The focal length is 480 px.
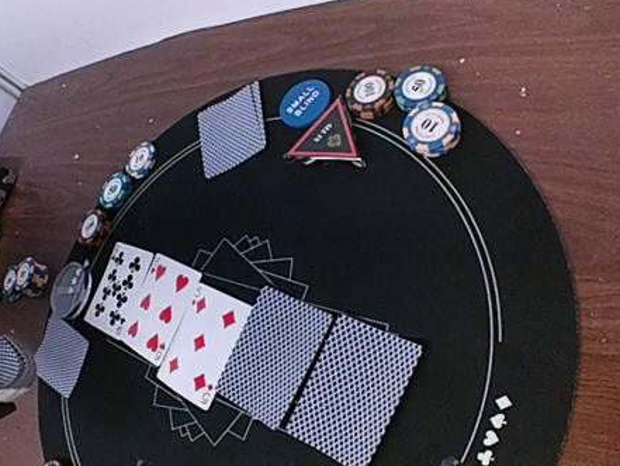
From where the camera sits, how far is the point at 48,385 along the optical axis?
418 millimetres

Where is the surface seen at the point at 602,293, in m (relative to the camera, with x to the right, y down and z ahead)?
(0.168, 0.034, 0.238)

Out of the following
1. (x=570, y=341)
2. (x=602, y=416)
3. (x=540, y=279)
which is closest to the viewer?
(x=602, y=416)

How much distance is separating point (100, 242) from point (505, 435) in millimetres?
406

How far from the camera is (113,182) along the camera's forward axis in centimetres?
47.4

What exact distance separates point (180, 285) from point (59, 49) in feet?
1.75

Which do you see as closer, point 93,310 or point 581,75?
point 581,75

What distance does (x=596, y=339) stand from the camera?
230 mm

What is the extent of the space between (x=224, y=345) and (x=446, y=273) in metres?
0.16

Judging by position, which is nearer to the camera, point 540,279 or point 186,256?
point 540,279

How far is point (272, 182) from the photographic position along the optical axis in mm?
381

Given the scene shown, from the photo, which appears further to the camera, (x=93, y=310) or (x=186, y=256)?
(x=93, y=310)

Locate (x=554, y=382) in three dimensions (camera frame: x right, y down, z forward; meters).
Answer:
(0.136, 0.082, 0.232)

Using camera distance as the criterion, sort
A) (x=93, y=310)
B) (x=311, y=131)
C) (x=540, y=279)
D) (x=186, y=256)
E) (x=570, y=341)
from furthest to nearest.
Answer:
(x=93, y=310) > (x=186, y=256) > (x=311, y=131) > (x=540, y=279) > (x=570, y=341)

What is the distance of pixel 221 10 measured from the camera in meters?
0.51

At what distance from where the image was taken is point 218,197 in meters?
0.40

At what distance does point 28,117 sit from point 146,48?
0.30 meters

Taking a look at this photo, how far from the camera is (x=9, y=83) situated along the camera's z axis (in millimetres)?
801

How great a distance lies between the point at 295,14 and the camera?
466 millimetres

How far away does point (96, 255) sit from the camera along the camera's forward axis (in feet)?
1.50

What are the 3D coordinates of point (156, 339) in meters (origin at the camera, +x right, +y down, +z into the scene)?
(-0.125, 0.088, 0.371)

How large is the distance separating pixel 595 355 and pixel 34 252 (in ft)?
1.92

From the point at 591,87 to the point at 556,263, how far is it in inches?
5.30
